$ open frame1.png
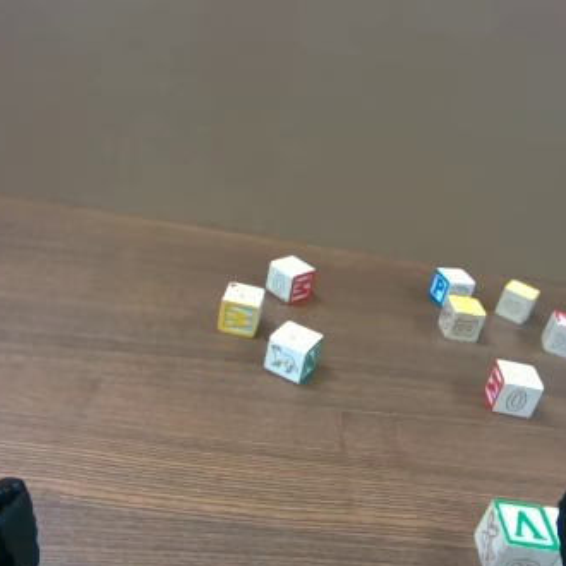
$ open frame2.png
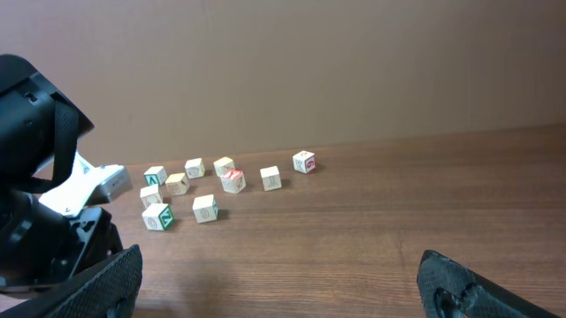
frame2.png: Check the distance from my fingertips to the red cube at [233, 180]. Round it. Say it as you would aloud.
Forty-one centimetres
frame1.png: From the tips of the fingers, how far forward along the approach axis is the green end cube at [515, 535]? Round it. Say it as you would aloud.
Thirteen centimetres
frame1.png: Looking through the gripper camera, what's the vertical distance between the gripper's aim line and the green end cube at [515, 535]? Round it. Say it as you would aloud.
Down by sixteen centimetres
